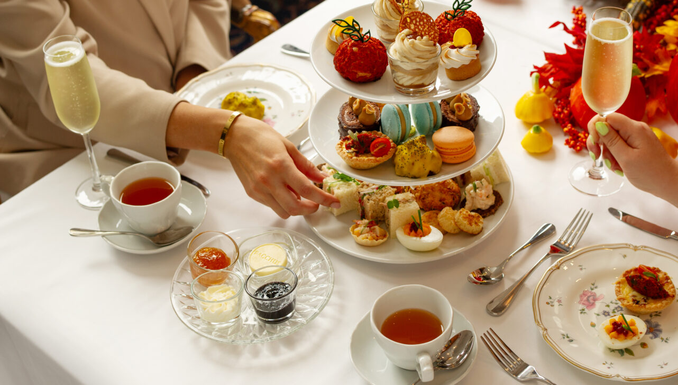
Which is of larger size, the champagne flute seen at [604, 88] or the white saucer seen at [142, 245]?
A: the white saucer
B: the champagne flute
=> B: the champagne flute
Length of the middle tier plate seen at [386, 170]?
A: 8.6 inches
B: 4.3 inches
=> A: 8.6 inches
Compared to 4 inches, is the champagne flute seen at [604, 88] wider?
A: No
B: Yes
=> A: No
What's the camera depth reading for the silver spoon seen at [155, 238]?
A: 35.4 inches
B: 64.2 inches
=> A: 35.4 inches
